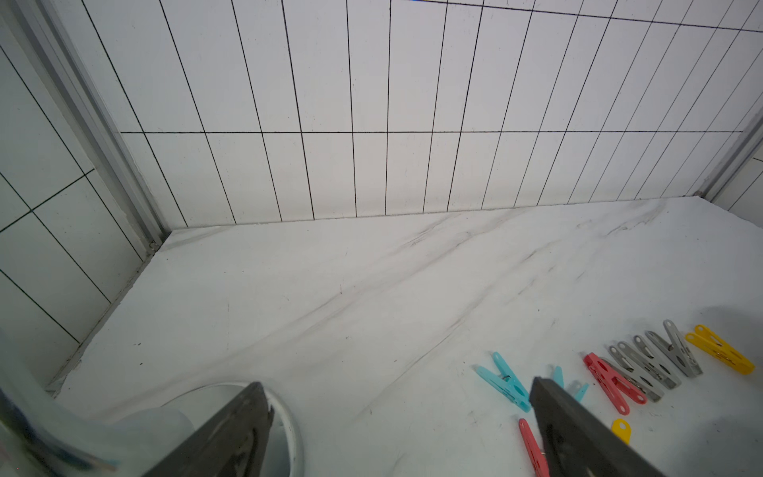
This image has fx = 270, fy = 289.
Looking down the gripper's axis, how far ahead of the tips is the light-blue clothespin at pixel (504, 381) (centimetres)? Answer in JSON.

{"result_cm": 11}

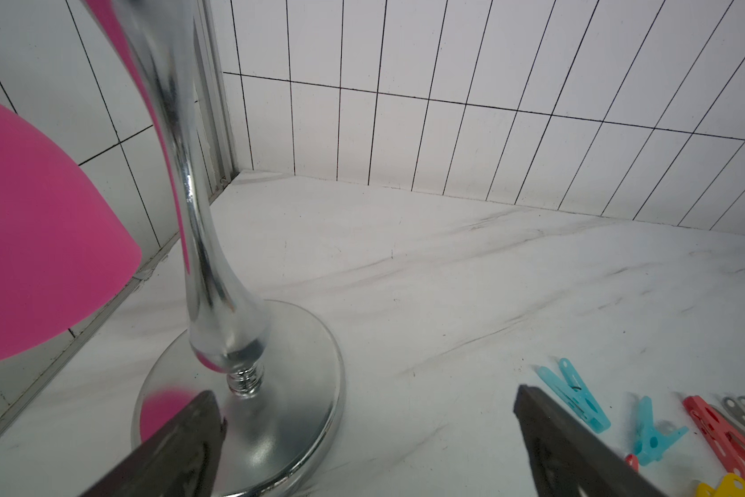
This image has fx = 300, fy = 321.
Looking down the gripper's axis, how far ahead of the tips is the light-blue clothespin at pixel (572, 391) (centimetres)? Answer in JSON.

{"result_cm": 10}

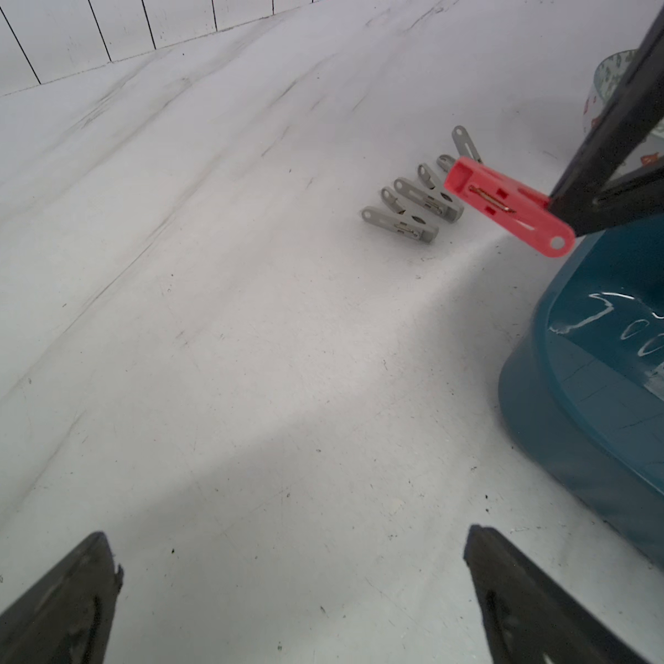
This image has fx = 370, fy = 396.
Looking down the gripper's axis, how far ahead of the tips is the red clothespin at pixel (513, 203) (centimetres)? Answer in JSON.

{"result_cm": 6}

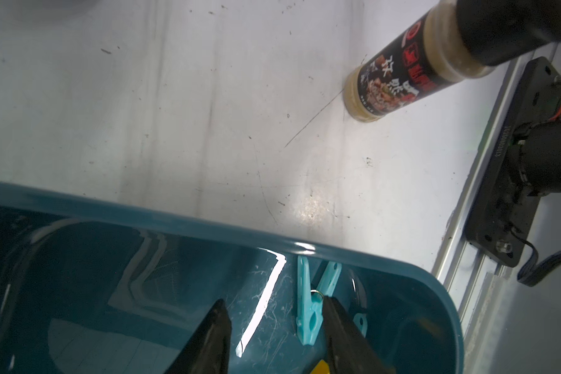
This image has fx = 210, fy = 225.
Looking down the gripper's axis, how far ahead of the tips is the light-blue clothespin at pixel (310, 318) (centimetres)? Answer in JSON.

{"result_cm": 3}

